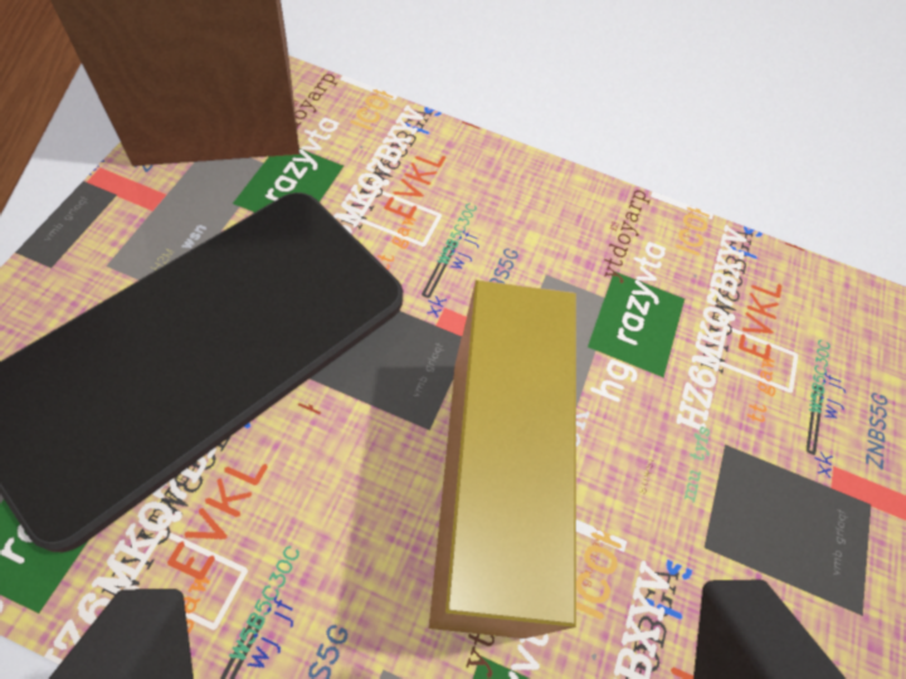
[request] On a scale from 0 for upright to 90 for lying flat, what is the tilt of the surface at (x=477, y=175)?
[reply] Approximately 90°
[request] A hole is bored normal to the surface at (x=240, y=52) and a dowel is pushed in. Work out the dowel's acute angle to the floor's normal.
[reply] Approximately 90°
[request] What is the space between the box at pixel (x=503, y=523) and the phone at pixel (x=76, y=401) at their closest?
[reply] Approximately 3 centimeters
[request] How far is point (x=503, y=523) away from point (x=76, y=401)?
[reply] Approximately 15 centimeters
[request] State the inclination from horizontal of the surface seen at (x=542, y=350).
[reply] Approximately 0°
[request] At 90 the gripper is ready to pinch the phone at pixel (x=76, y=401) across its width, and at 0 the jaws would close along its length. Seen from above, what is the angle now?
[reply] Approximately 42°
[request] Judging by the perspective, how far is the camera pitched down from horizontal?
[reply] Approximately 62°
